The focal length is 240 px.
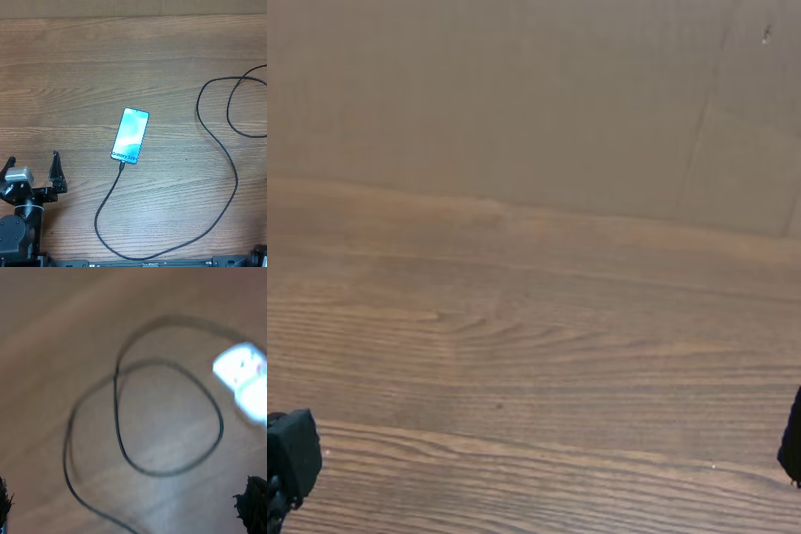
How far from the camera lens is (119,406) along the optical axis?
1.340ft

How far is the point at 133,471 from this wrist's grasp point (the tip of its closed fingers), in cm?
28.4

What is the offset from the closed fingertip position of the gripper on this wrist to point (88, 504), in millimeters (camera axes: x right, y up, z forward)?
(-68, -127, 277)

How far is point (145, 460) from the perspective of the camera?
36.9cm

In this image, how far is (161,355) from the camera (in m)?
0.416

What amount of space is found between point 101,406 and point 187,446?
0.521ft

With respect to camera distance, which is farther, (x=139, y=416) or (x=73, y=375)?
(x=73, y=375)

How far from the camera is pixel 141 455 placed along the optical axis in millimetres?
374

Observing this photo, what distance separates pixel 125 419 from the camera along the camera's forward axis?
0.398 meters

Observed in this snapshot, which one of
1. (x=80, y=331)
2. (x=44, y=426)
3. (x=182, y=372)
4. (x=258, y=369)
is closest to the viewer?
(x=258, y=369)

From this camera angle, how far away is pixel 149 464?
36.6cm

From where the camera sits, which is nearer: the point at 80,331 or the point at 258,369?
the point at 258,369

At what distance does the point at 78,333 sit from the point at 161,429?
0.260 m

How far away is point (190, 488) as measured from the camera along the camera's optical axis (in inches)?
13.44

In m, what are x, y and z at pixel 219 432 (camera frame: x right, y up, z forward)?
(0.126, -0.047, 0.352)

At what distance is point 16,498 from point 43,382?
0.703ft

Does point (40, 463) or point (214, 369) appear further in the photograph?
point (40, 463)

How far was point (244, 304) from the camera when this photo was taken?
1.318 ft

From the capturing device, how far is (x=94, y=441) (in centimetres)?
40.2

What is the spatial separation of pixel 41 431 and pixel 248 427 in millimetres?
344

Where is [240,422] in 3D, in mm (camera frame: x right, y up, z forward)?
(154, -32, 349)

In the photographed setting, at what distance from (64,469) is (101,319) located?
29.0 centimetres

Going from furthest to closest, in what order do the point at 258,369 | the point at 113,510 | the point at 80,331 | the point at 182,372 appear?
1. the point at 80,331
2. the point at 182,372
3. the point at 113,510
4. the point at 258,369

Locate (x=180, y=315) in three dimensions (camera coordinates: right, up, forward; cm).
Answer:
(8.4, 15.1, 42.9)

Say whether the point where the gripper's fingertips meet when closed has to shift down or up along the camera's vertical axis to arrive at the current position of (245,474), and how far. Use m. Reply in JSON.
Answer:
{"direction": "down", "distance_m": 0.066}

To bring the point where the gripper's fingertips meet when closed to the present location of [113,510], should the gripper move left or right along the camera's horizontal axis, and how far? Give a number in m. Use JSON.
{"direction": "left", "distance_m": 0.028}

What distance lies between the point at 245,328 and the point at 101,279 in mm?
311
